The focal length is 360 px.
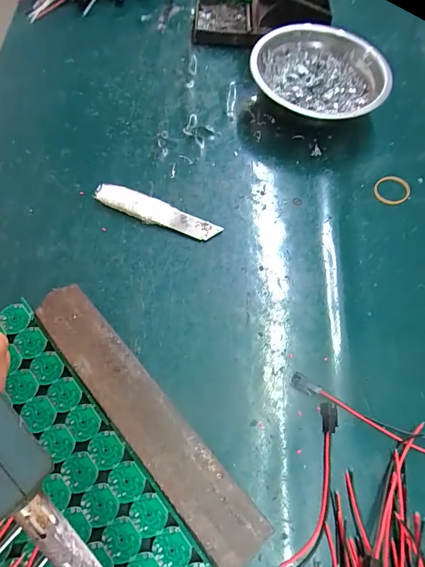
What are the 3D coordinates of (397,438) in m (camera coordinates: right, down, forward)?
(0.121, 0.101, 0.234)

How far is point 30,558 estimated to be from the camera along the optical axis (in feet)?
0.64

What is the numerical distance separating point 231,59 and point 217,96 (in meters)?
0.06

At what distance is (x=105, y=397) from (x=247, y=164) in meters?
0.23

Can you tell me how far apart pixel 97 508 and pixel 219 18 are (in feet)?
1.55

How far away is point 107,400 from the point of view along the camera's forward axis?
0.22m

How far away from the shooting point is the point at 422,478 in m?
0.23

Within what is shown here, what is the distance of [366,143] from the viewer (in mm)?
345

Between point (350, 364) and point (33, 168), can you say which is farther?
point (33, 168)

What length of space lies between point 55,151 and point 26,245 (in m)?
0.10

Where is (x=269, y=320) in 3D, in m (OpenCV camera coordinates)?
(0.042, 0.027, 0.266)

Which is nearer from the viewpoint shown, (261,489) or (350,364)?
(261,489)

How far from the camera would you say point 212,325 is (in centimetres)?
26.2

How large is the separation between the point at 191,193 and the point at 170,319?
116 mm

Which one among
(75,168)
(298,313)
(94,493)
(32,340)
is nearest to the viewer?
(94,493)

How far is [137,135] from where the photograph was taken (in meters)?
0.34

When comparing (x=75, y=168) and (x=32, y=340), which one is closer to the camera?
(x=32, y=340)

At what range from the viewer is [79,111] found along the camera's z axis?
346mm

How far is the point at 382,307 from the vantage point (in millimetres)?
274

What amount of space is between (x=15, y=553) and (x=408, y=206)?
1.218 ft

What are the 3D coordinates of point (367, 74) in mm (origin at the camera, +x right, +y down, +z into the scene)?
(151, -204, 349)

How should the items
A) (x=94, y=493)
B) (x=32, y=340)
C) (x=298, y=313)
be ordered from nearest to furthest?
(x=94, y=493), (x=32, y=340), (x=298, y=313)

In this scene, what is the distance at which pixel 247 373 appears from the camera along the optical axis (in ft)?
0.82
